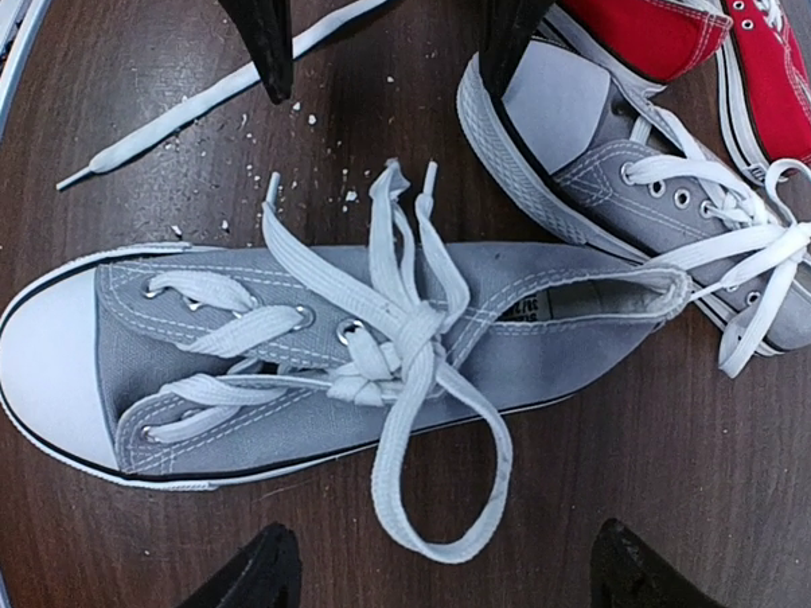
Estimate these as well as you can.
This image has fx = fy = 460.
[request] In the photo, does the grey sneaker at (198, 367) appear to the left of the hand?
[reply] yep
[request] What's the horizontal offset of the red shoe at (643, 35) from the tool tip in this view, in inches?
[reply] right 4.0 in
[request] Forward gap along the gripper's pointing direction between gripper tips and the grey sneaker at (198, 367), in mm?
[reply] about 41 mm
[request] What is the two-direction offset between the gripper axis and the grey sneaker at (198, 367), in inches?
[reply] left 2.8 in; up 0.8 in
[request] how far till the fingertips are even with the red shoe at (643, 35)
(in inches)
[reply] about 6.4 in
